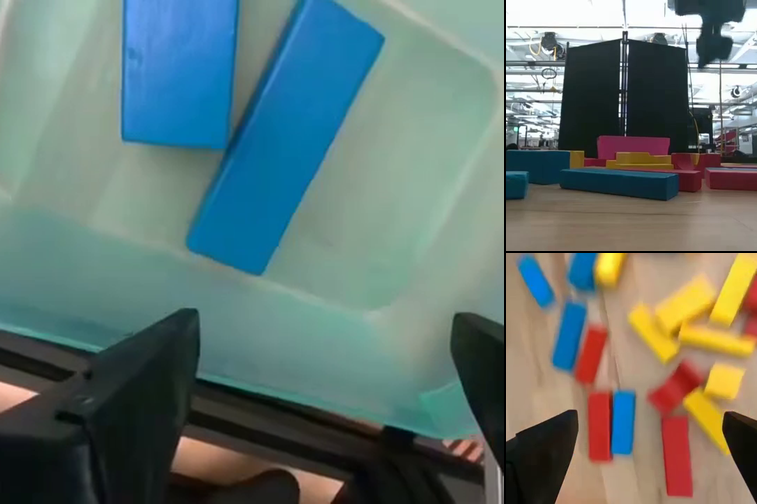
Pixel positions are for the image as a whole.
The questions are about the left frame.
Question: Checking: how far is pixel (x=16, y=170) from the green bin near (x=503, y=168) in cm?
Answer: Approximately 18.0 cm.

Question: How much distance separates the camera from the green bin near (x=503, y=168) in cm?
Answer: I'd say 17.3 cm.

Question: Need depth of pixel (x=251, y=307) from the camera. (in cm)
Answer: Maybe 17.9 cm.

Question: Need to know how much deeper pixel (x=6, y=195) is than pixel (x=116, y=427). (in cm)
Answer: 9.1 cm more distance.

